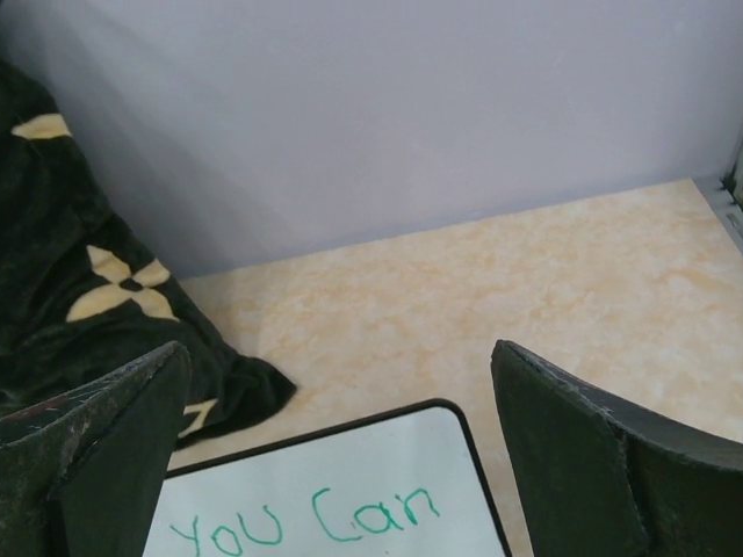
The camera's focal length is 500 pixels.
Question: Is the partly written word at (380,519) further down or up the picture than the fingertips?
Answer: down

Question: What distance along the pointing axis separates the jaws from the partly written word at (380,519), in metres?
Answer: 0.029

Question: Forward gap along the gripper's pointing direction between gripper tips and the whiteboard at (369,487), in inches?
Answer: 1.8

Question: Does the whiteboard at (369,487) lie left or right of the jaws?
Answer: right

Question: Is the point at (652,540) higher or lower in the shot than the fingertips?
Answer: lower

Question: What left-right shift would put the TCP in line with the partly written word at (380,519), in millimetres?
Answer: 24 right

